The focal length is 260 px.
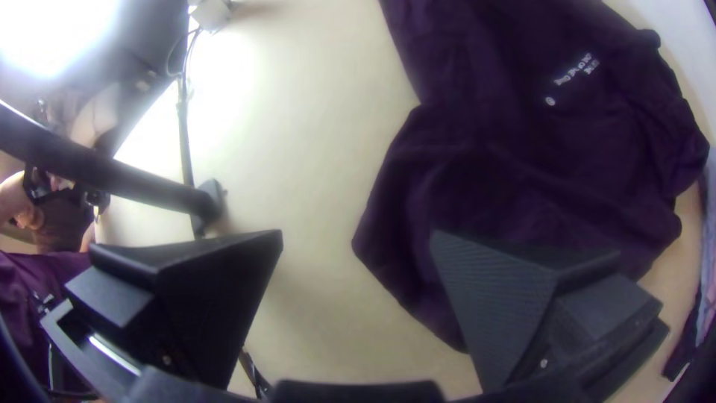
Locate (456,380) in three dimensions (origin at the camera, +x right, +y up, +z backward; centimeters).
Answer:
(7.6, -16.4, -13.9)

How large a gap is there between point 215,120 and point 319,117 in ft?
0.467

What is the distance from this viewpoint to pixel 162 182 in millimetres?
175

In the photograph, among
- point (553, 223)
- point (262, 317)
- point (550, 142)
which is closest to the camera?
point (553, 223)

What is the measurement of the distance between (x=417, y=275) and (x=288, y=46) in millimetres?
275

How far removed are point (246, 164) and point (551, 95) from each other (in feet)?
0.961

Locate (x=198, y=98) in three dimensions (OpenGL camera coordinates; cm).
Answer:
(-22.1, 10.1, -29.4)

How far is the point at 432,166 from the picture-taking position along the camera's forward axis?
0.534 ft

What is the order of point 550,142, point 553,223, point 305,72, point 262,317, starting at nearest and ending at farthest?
point 553,223 → point 550,142 → point 262,317 → point 305,72

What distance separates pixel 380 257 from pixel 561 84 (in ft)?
0.715

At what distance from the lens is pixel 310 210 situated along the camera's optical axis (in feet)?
0.681

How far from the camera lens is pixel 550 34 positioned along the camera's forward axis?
184 mm

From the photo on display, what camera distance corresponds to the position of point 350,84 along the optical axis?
23.3 cm

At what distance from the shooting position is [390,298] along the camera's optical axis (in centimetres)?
17.3

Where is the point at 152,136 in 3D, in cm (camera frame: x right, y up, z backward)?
(-33.1, 5.6, -31.0)

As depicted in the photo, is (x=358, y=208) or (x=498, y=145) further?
(x=358, y=208)

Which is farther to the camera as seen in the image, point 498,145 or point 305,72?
point 305,72

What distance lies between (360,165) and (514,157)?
0.120m

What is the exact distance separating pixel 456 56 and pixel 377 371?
26.4cm

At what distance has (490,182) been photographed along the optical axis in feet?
0.504

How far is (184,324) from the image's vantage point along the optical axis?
4.5 cm

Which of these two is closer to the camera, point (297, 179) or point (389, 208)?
point (389, 208)

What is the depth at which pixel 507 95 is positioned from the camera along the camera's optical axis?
0.162 m
